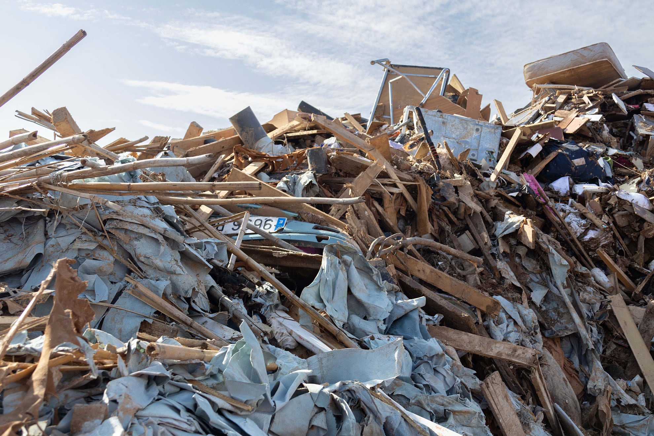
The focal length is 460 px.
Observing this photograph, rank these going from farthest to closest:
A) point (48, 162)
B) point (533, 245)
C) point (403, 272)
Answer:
1. point (533, 245)
2. point (403, 272)
3. point (48, 162)

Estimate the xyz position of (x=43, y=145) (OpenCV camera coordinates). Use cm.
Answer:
(-184, -47, 297)

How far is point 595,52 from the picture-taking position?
12.1 metres

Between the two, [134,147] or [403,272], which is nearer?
[403,272]

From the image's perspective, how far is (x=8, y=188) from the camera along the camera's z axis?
3.24 metres

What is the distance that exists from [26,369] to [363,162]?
5207 millimetres

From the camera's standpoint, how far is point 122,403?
6.24ft

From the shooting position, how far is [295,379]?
8.34 ft

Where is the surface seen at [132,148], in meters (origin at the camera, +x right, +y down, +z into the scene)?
(-2.59, -0.92, 6.10)

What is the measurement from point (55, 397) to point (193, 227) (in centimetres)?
257

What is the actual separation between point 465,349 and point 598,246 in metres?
4.23

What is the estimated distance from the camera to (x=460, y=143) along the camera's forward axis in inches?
372

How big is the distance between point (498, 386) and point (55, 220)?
3.76 m

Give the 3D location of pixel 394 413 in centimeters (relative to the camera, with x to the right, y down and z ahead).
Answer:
(39, 115, 269)

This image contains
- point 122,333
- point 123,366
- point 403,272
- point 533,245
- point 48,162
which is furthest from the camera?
point 533,245

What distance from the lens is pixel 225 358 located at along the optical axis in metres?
2.43

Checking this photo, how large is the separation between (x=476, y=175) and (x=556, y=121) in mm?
4118

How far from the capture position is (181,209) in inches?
173

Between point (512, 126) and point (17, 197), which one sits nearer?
point (17, 197)

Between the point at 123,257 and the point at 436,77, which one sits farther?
the point at 436,77

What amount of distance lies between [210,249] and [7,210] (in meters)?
1.50

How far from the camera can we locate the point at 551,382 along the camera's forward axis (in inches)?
193

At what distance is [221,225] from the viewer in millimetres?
5074
